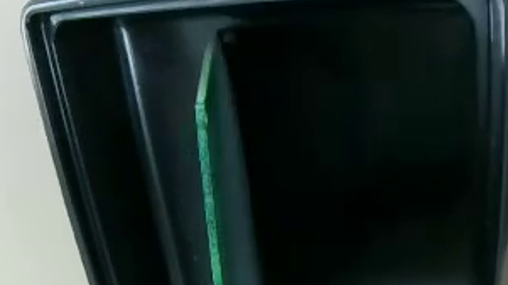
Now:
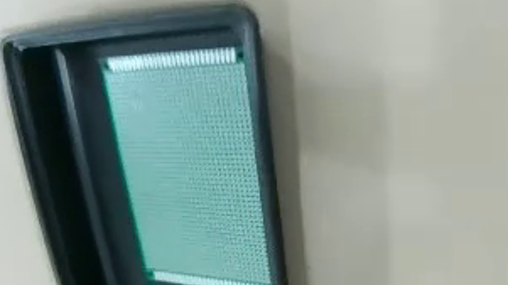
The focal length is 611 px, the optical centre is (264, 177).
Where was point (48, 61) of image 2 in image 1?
[104, 36]
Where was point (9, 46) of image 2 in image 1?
[37, 19]
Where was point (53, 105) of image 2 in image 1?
[112, 110]
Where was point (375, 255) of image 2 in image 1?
out of view
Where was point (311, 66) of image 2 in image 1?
out of view
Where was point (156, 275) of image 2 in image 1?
out of view
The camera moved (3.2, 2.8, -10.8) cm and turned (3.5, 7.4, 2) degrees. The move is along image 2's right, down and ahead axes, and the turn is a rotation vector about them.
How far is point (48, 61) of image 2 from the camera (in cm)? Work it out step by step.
Same point in image 1: (104, 36)
Lens distortion: too large to triangulate
Estimated depth ≈ 28.9 cm
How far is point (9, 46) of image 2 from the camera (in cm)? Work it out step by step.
Same point in image 1: (37, 19)
Lens distortion: too large to triangulate
Estimated depth ≈ 27.1 cm
